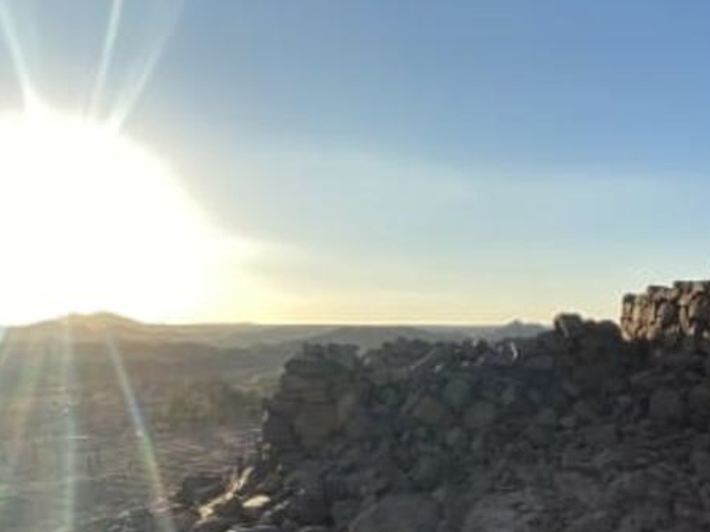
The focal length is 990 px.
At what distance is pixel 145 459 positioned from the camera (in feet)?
72.9

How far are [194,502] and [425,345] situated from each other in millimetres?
3032

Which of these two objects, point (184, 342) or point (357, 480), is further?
point (184, 342)

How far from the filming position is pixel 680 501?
6.81m

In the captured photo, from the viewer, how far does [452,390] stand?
949 centimetres

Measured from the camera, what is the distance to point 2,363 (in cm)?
5964

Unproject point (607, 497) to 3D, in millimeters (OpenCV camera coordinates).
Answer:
(1889, 1753, 7115)

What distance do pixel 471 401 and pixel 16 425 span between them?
23567mm

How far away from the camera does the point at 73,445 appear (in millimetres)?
25161

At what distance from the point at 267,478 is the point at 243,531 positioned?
1.41 m

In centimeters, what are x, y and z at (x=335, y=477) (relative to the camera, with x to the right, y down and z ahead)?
(-17, 198, 920)

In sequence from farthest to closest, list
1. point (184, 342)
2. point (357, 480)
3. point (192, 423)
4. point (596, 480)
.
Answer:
1. point (184, 342)
2. point (192, 423)
3. point (357, 480)
4. point (596, 480)

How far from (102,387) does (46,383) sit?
3.68 m

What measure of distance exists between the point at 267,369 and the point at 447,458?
4067 cm

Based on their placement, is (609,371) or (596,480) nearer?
(596,480)

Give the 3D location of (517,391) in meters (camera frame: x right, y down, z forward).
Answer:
(1.57, 1.23, 9.37)

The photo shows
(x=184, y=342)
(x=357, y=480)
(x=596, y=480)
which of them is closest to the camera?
(x=596, y=480)

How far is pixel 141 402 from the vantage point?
3338 centimetres

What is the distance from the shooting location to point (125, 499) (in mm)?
17690

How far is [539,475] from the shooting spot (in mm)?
8045

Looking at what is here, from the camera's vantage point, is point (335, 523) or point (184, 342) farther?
point (184, 342)

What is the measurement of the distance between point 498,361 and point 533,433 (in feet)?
4.20

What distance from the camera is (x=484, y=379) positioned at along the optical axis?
9634 millimetres
